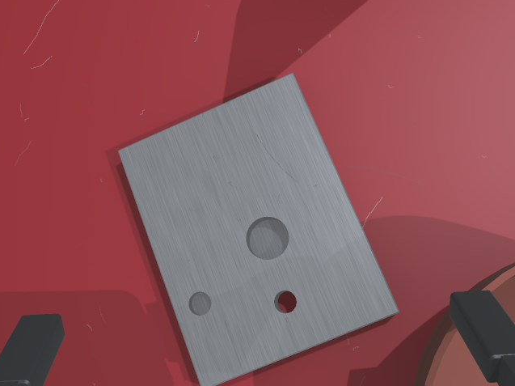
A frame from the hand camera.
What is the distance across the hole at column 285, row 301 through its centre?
8 millimeters

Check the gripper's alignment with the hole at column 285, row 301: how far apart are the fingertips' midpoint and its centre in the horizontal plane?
4 millimeters

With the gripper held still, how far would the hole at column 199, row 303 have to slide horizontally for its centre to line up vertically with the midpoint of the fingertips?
31 millimeters

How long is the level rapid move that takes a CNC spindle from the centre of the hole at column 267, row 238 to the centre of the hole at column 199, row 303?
36 millimeters

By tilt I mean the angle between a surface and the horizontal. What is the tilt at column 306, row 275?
0°

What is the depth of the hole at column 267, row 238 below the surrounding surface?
8 millimeters

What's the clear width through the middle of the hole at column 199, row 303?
9 millimeters

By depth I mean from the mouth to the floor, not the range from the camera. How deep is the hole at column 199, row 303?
4 millimeters

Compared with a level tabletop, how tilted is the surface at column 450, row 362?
0°

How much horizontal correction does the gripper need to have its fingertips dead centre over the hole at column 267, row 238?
28 millimeters

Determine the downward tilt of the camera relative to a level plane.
76°

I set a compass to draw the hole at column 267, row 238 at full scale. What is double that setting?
16 millimeters

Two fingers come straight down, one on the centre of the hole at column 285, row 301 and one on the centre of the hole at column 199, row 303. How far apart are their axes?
32 millimeters

